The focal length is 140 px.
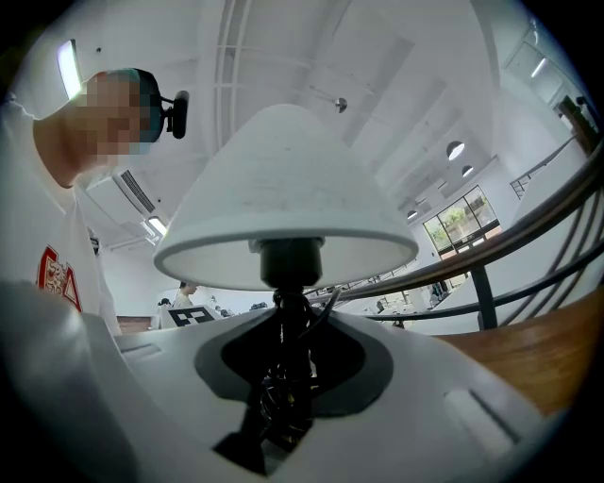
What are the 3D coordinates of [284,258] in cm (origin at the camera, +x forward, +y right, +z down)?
(9.9, -1.2, 1.3)

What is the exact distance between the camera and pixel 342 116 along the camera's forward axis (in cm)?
209.9

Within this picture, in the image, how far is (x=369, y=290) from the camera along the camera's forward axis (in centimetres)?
84.7

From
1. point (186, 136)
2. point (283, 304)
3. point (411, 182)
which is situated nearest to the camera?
point (283, 304)

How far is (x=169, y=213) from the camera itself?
2.439m

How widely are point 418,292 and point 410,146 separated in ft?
16.758

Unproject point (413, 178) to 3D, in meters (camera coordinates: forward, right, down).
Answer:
(3.868, 3.829, -2.105)

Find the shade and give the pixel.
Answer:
(282,204)

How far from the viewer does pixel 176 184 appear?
1.990 meters

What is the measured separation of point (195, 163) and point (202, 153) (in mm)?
232

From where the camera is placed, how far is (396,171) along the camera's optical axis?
3545 millimetres

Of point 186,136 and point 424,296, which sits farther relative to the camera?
point 424,296

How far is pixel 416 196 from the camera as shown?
172.34 inches

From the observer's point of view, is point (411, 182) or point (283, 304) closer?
point (283, 304)

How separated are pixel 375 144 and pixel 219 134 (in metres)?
3.206

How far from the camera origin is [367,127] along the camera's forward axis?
7.716ft

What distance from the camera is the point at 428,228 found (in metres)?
4.901

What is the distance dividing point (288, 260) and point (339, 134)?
3289 millimetres
